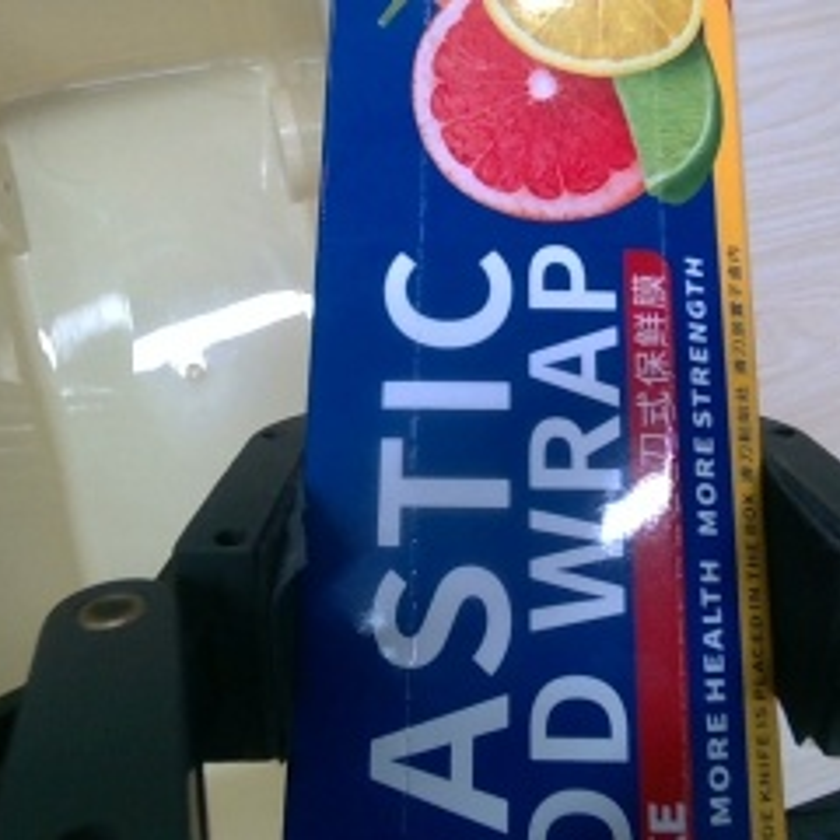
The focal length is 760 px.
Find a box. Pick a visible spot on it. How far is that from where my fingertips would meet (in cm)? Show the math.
Where the fingertips would meet: pixel (513, 470), depth ≈ 11.4 cm
Box: pixel (537, 673), depth ≈ 8.1 cm
Ahead = object depth − fingertip depth = 8.1 − 11.4 = -3.3 cm
Right of the fingertips ≈ 0.0 cm
Down from the fingertips ≈ 2.0 cm
Distance = √(ahead² + right² + down²) = √((-3.3)² + 0.0² + 2.0²) = 3.9 cm
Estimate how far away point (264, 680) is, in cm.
7.4
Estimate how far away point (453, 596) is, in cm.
8.3
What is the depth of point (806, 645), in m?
0.078
